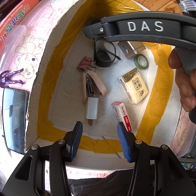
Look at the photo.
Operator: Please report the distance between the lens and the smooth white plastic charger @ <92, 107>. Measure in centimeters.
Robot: Approximately 17.5 centimeters.
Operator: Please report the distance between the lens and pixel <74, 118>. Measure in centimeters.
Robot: Approximately 19.4 centimeters.
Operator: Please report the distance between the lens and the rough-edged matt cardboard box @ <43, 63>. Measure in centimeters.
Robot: Approximately 8.4 centimeters.
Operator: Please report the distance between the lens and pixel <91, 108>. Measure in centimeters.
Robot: Approximately 17.5 centimeters.
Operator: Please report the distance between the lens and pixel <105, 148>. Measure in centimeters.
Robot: Approximately 14.1 centimeters.
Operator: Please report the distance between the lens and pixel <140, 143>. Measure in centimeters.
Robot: Approximately 7.0 centimeters.
